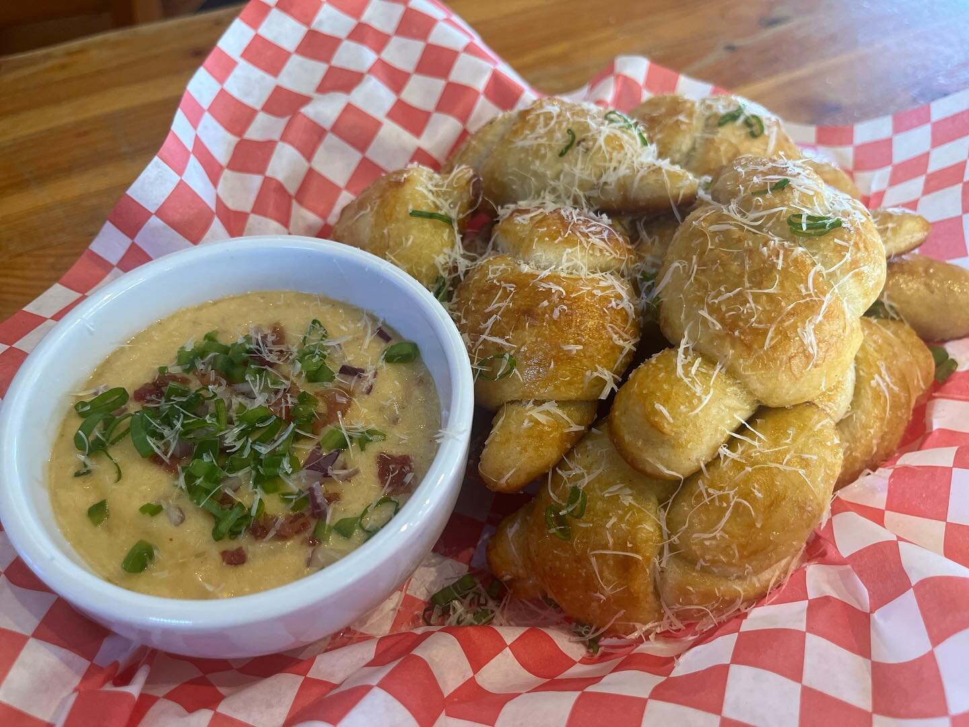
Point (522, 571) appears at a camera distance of 25 cm.
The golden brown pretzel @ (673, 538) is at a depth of 23 cm.
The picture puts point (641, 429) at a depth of 23 cm.
